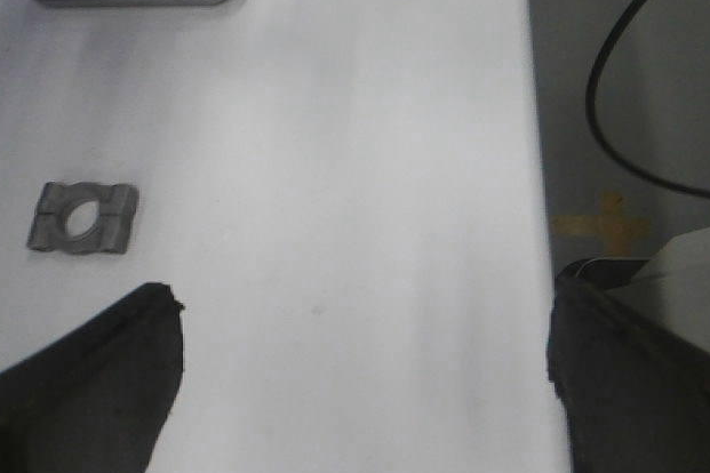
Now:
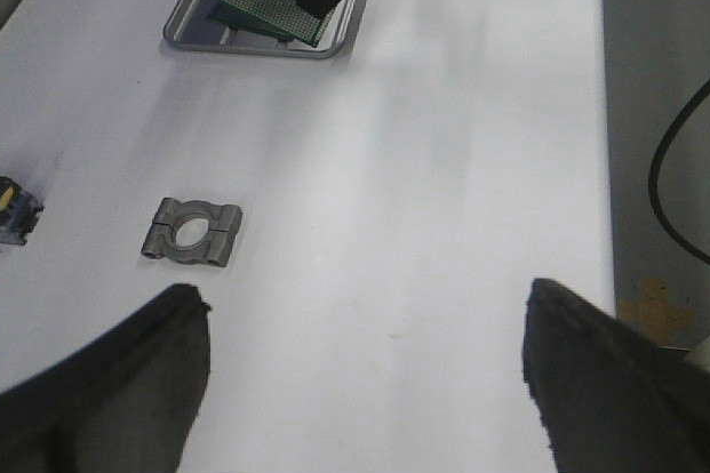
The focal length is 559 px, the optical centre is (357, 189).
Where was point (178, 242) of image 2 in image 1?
[69, 232]
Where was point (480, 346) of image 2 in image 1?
[405, 312]
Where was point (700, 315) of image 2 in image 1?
[656, 223]
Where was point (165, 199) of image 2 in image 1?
[47, 184]
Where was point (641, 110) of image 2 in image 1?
[590, 21]
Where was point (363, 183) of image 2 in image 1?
[269, 143]
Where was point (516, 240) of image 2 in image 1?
[438, 190]
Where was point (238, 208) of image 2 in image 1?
[131, 187]
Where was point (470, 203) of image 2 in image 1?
[387, 154]
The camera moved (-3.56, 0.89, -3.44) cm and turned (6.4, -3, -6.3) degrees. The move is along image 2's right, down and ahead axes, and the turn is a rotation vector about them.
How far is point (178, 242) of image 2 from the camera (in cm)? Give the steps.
Match in image 1: (69, 232)
Lens distortion: small
Without the rotation = (69, 232) rotated by (-6.4, 3, 6.3) degrees = (96, 264)
Disparity in x = 96 - 178 = -82 px
Pixels from centre = 96 - 357 = -261 px
Depth = (focal length * move right - pixels from centre * move ahead) / disparity = (559 * (-3.56) - (-261) * (-3.44)) / (-82) = (-1990.04 - 897.84) / (-82) = -2887.88 / (-82) = 35.2 cm
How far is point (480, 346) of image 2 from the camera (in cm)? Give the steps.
Match in image 1: (405, 312)
Lens distortion: small
Without the rotation = (405, 312) rotated by (-6.4, 3, 6.3) degrees = (419, 387)
Disparity in x = 419 - 480 = -61 px
Pixels from centre = 419 - 357 = 62 px
Depth = (focal length * move right - pixels from centre * move ahead) / disparity = (559 * (-3.56) - 62 * (-3.44)) / (-61) = (-1990.04 - (-213.28)) / (-61) = -1776.76 / (-61) = 29.1 cm
